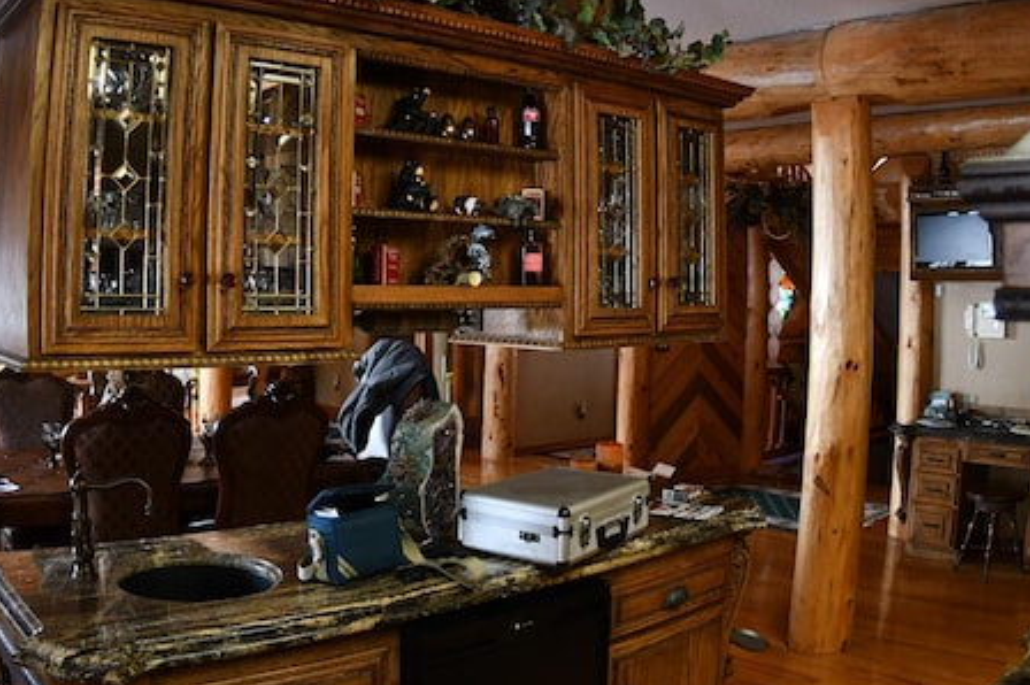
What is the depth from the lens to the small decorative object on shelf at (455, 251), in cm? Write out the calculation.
Opposite edges: (426, 261), (493, 261)
Actual size across the view ≈ 20.0 cm
Size in the image = 493 - 426 = 67 px
Focal length ≈ 1130 px
Depth = focal length × actual size / size in the image = 1130 × 20.0 / 67 = 337.3 cm
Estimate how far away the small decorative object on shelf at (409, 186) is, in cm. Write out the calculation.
Opposite edges: (413, 159), (413, 212)
Actual size across the view ≈ 15.3 cm
Size in the image = 212 - 159 = 53 px
Depth = focal length × actual size / size in the image = 1130 × 15.3 / 53 = 326.2 cm
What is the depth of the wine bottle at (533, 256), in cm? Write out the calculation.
Opposite edges: (533, 227), (534, 285)
Actual size across the view ≈ 18.0 cm
Size in the image = √((534 - 533)² + (285 - 227)²) = 58 px
Depth = focal length × actual size / size in the image = 1130 × 18.0 / 58 = 350.7 cm
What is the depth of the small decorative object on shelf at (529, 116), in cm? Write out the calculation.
Opposite edges: (530, 90), (530, 149)
Actual size across the view ≈ 18.3 cm
Size in the image = 149 - 90 = 59 px
Depth = focal length × actual size / size in the image = 1130 × 18.3 / 59 = 350.5 cm
